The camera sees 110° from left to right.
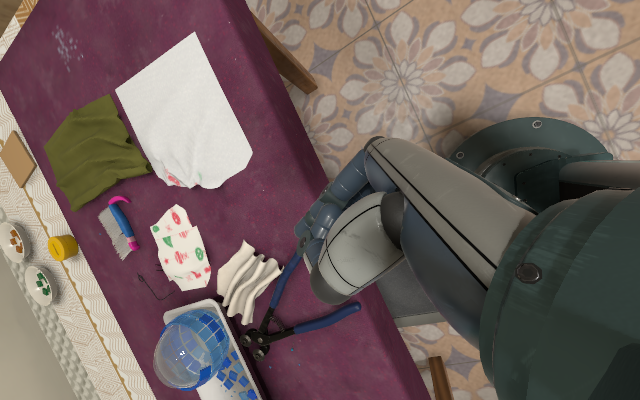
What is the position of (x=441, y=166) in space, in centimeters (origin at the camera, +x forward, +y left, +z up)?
(8.0, -4.3, 1.2)

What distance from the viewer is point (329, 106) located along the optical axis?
1020 millimetres

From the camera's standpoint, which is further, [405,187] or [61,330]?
[61,330]

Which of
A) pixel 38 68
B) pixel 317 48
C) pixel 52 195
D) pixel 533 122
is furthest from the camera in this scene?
pixel 317 48

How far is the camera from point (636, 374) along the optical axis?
22 mm

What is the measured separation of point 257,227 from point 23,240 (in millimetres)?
620

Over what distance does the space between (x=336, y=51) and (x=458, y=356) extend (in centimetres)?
147.1

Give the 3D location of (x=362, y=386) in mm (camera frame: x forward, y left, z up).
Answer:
(327, -62, -270)

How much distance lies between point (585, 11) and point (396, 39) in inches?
22.77

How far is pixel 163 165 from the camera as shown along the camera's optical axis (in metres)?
0.366

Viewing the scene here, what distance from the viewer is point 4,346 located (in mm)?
579

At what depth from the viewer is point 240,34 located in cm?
30.4

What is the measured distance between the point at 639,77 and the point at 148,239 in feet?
4.713

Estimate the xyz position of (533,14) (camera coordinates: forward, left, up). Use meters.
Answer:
(0.767, -0.724, 0.629)

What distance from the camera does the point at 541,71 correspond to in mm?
786

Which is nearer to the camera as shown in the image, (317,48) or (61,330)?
(61,330)

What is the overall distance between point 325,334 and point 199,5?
1.600ft

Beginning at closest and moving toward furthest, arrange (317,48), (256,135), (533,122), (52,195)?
1. (256,135)
2. (52,195)
3. (533,122)
4. (317,48)

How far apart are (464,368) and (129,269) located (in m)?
1.356

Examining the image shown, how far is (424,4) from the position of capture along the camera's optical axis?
852mm

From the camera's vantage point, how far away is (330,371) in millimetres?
340

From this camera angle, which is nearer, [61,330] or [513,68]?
[61,330]

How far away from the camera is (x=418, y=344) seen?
1.086 meters
